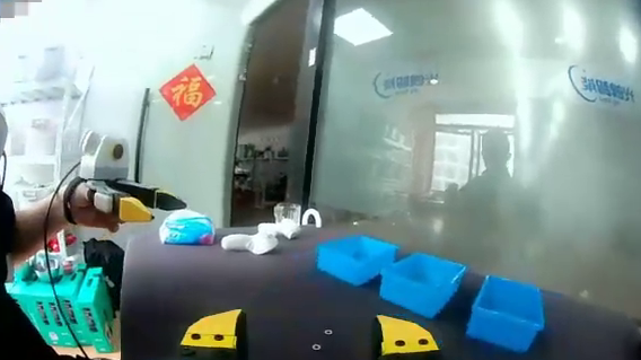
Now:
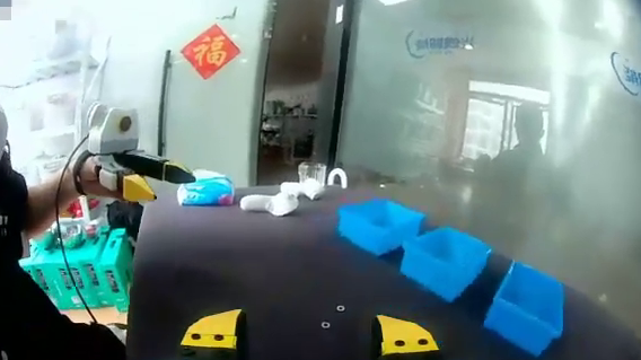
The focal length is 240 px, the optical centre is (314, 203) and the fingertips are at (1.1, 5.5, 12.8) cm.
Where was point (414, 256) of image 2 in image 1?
[392, 281]
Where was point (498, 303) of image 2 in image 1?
[477, 311]
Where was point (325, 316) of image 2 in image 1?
[315, 340]
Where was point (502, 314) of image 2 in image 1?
[484, 321]
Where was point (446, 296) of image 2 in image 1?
[426, 313]
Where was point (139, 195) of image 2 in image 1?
[137, 217]
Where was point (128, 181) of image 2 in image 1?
[125, 202]
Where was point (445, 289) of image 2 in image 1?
[424, 308]
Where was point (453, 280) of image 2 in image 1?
[431, 299]
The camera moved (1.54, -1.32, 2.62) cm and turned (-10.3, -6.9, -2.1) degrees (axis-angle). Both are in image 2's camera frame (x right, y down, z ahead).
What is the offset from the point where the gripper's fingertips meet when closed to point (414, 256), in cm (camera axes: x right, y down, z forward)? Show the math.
Same point in image 1: (392, 281)
Lens distortion: too large to triangulate
Estimated depth ~ 34.0 cm
Right of the camera ~ 15.5 cm
Down from the camera ~ 8.2 cm
From the fingertips = (right, down, depth) - fingertips = (15.5, 8.2, 34.0) - (1.1, 5.5, 12.8) = (14.4, 2.7, 21.2) cm
Would closing now pinch that exact spot? no
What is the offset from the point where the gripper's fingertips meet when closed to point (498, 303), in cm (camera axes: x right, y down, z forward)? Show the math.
Same point in image 1: (477, 311)
Lens distortion: too large to triangulate
Estimated depth ~ 21.8 cm
Right of the camera ~ 23.4 cm
Down from the camera ~ 12.7 cm
From the fingertips = (right, down, depth) - fingertips = (23.4, 12.7, 21.8) - (1.1, 5.5, 12.8) = (22.3, 7.2, 9.0) cm
Would closing now pinch that exact spot? no
